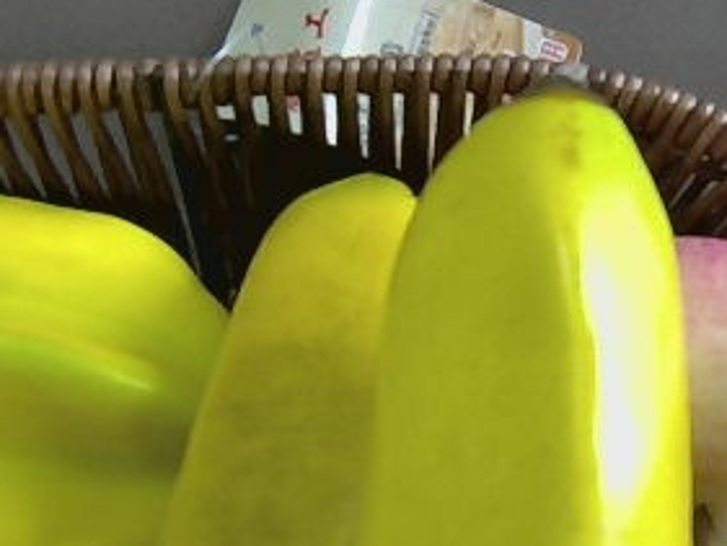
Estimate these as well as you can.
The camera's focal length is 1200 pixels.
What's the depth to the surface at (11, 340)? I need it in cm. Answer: 19.7cm.
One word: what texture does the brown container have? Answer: Woven
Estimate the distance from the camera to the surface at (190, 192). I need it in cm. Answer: 23.4cm.
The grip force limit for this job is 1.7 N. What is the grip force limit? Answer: The grip force limit is 1.7 N.
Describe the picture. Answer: Smooth yellow-green fruits and part of a pinkish item sit in a brown wicker basket, with a printed package behind its rim.
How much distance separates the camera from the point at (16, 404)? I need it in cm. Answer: 19.3cm.
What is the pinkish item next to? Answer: A yellow-green fruit
